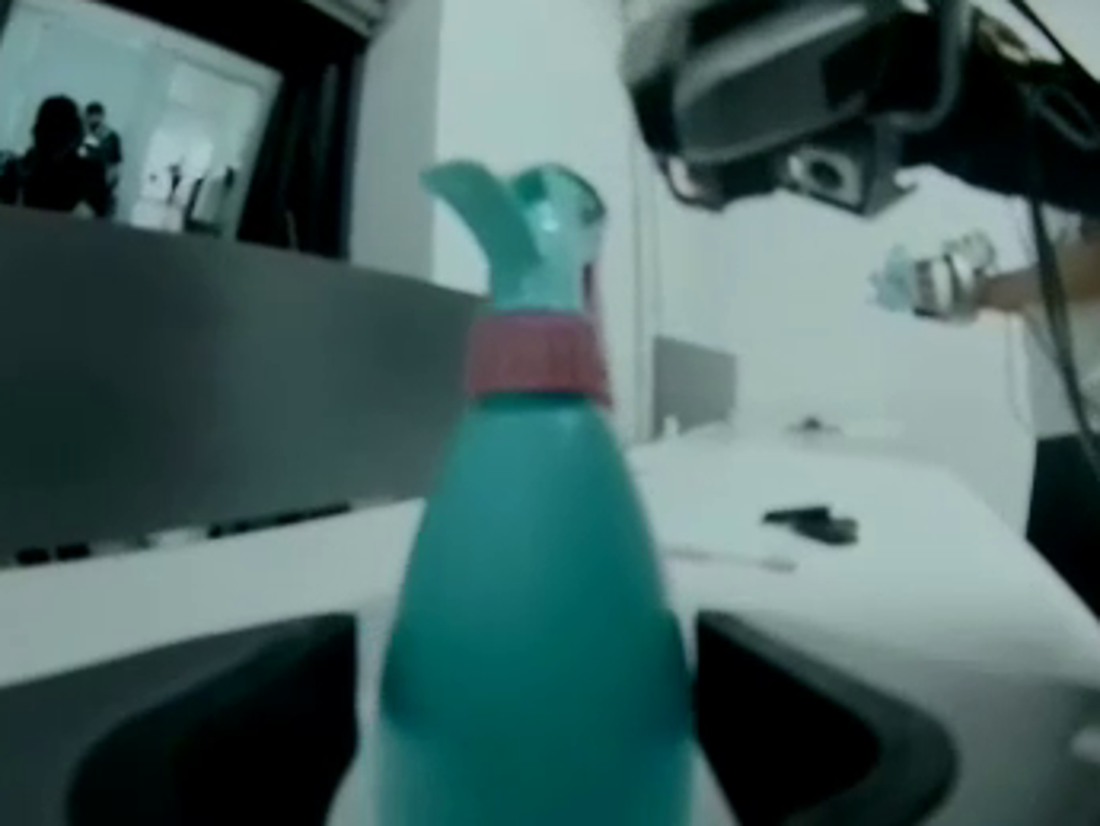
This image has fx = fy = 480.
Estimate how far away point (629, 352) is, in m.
1.561
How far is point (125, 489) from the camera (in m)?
0.293
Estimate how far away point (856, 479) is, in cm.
59.9
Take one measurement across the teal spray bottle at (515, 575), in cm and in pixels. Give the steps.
Physical size ≈ 4.5 cm
Opposite edges: (406, 575), (661, 575)
Size in pixels = 661 - 406 = 255 px
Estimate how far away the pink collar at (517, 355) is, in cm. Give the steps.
Physical size ≈ 2.5 cm
Opposite edges: (471, 353), (601, 359)
Size in pixels = √((601 - 471)² + (359 - 353)²) = 130 px
Distance = focal length × physical size / size in pixels = 480 × 2.5 / 130 = 9.2 cm
